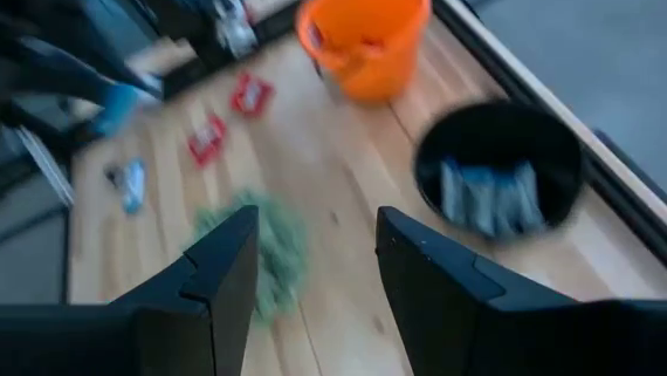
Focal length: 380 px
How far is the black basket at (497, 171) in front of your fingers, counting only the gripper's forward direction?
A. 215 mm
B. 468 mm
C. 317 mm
C
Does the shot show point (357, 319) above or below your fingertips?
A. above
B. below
B
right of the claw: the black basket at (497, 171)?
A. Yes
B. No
A
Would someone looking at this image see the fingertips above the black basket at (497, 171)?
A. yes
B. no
B
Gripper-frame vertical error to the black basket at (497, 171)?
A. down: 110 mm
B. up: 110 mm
A
